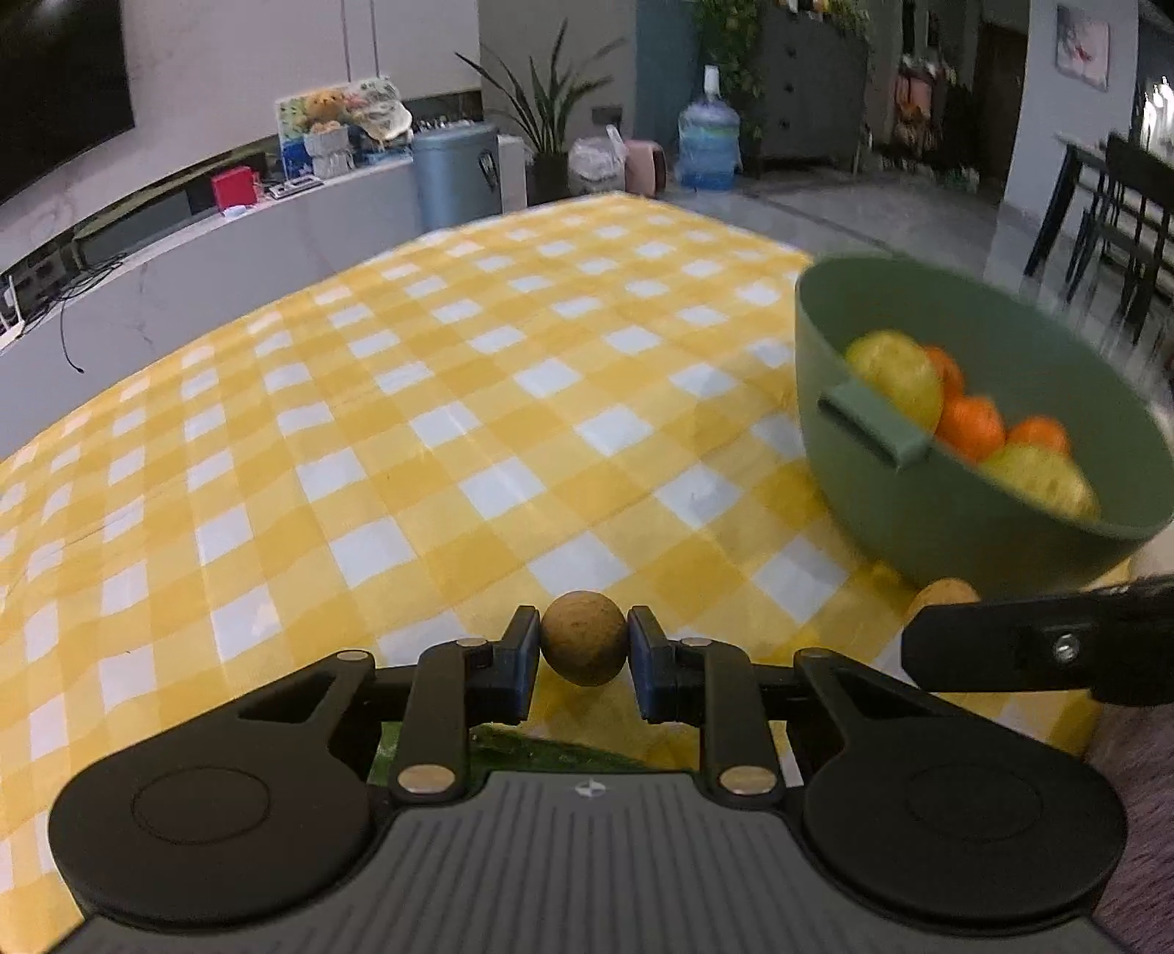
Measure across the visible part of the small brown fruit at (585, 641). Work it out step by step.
True span ≈ 2.5 cm
Opposite edges: (585, 591), (585, 686)
Apparent span = 686 - 591 = 95 px
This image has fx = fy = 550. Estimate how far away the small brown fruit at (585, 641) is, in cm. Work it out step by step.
Distance from the camera = focal length * true span / apparent span = 550 * 2.5 / 95 = 14.5 cm
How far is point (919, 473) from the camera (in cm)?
13.8
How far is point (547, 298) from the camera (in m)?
0.361
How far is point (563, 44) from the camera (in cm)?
159.2
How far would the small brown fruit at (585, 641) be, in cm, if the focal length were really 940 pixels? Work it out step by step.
Distance from the camera = focal length * true span / apparent span = 940 * 2.5 / 95 = 24.7 cm
